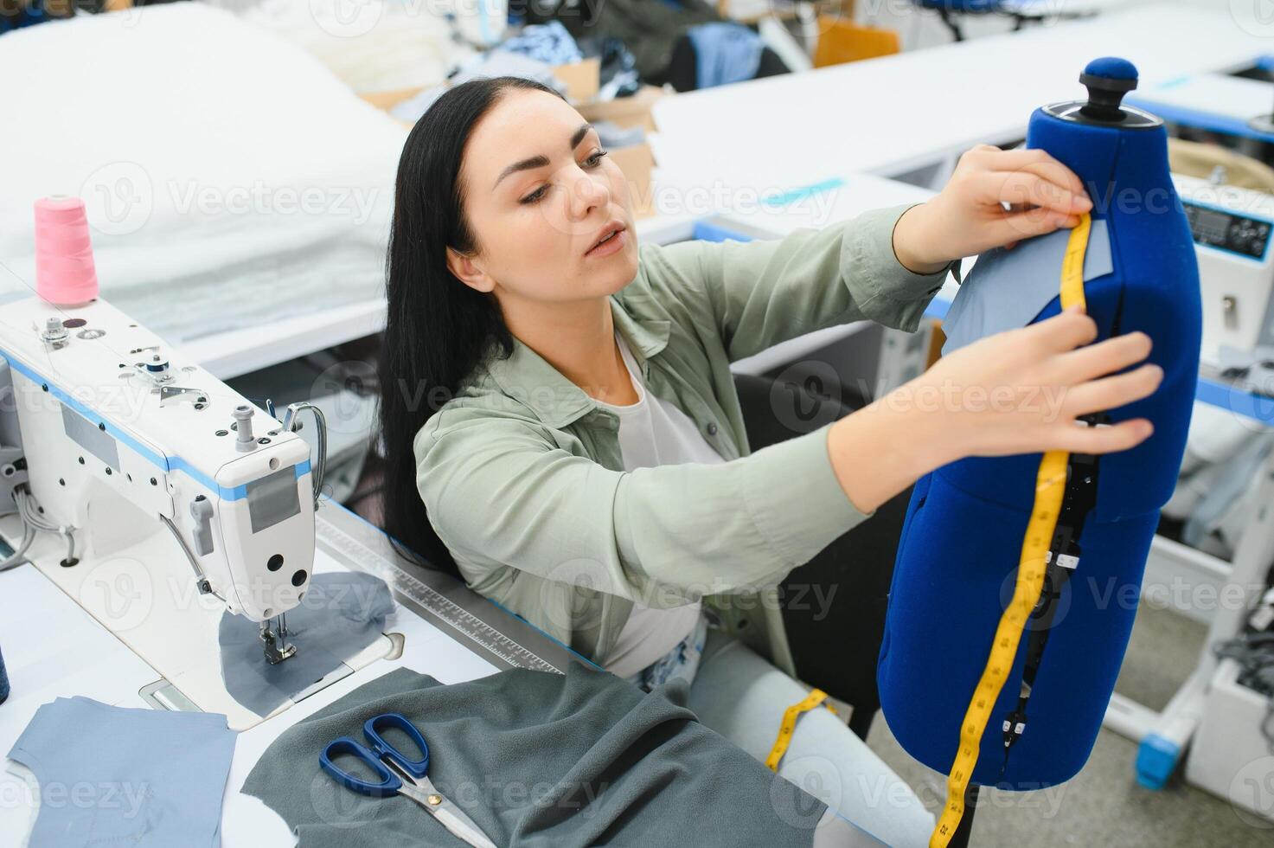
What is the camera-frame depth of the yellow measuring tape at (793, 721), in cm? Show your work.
Edge pixels: (829, 697), (764, 763)
Physical size across the view: about 11.3 cm
Apparent size = sqrt((829 - 764)^2 + (763 - 697)^2) = 93 px
Focal length: about 1100 px
Depth = focal length * physical size / apparent size = 1100 * 11.3 / 93 = 133.7 cm
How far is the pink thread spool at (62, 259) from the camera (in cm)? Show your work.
Edge pixels: (64, 197), (68, 307)
Physical size across the view: about 12.6 cm
Apparent size = sqrt((68 - 64)^2 + (307 - 197)^2) = 110 px
Depth = focal length * physical size / apparent size = 1100 * 12.6 / 110 = 126.0 cm
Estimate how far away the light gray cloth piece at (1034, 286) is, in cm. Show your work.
Edge pixels: (944, 318), (1112, 261)
Physical size across the view: about 14.4 cm
Apparent size = sqrt((1112 - 944)^2 + (318 - 261)^2) = 177 px
Depth = focal length * physical size / apparent size = 1100 * 14.4 / 177 = 89.5 cm
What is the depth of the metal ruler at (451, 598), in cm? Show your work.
Edge pixels: (317, 514), (564, 671)
Physical size across the view: about 33.0 cm
Apparent size = sqrt((564 - 317)^2 + (671 - 514)^2) = 293 px
Depth = focal length * physical size / apparent size = 1100 * 33.0 / 293 = 123.9 cm
